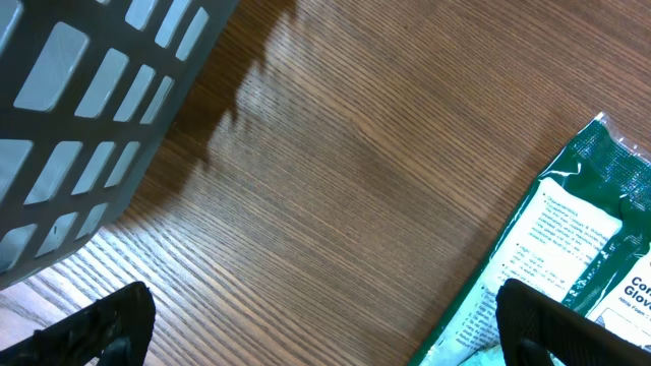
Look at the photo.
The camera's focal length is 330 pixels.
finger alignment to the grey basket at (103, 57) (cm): 8.4 left; 6.1 up
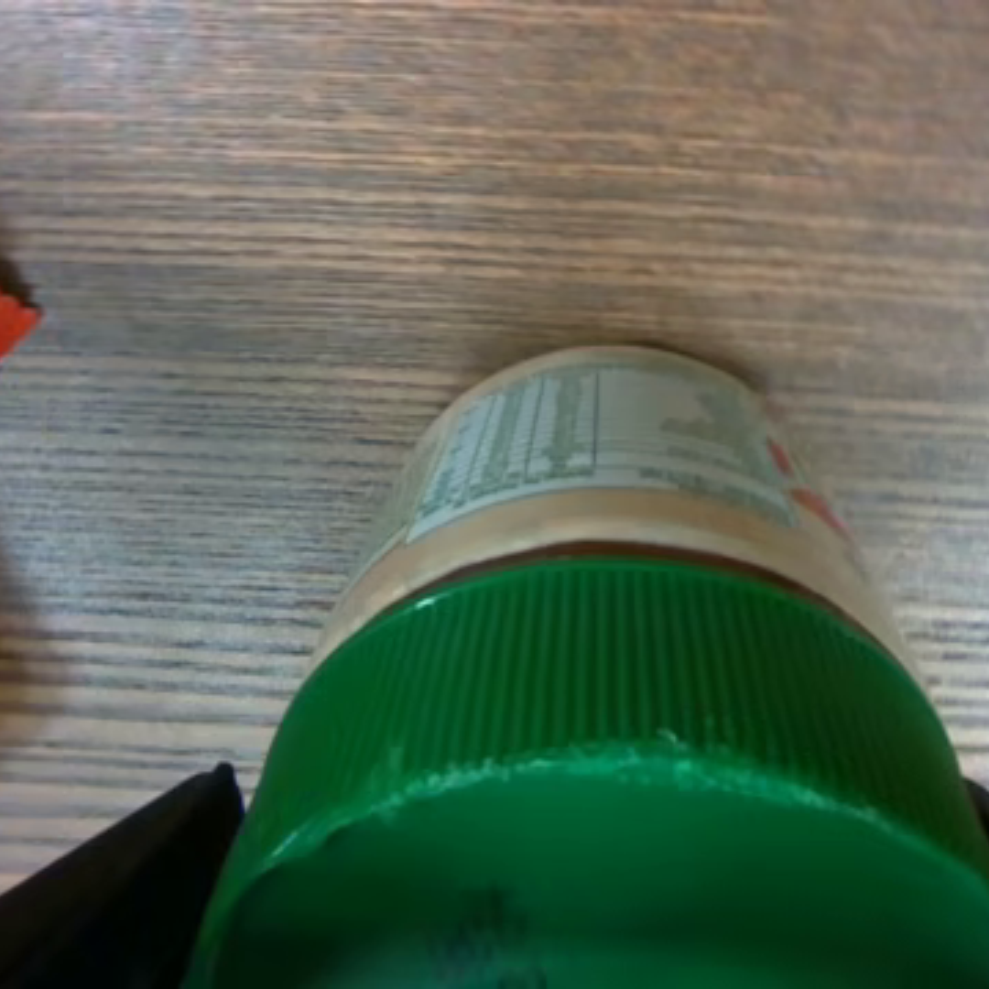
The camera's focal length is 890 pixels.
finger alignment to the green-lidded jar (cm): 0.2 right; 2.9 up
